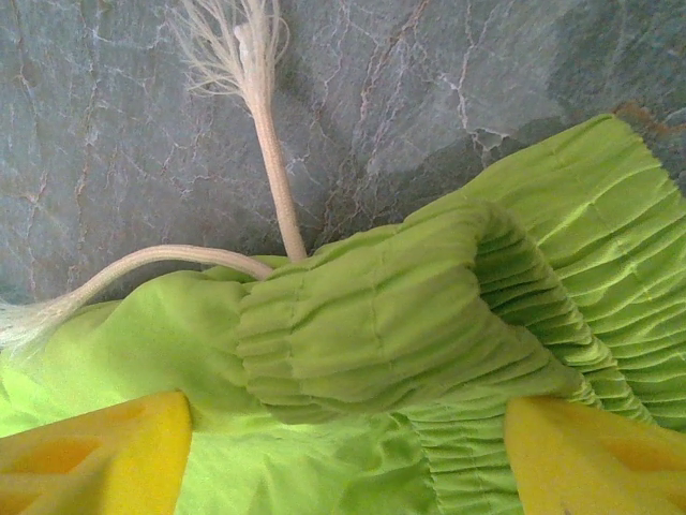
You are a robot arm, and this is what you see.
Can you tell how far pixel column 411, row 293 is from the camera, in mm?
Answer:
76
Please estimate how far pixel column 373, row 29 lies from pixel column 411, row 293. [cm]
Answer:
6.9
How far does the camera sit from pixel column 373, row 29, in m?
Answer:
0.104
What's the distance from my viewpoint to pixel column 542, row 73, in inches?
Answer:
3.5
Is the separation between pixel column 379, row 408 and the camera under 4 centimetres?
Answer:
no
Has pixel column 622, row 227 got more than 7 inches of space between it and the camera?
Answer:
no
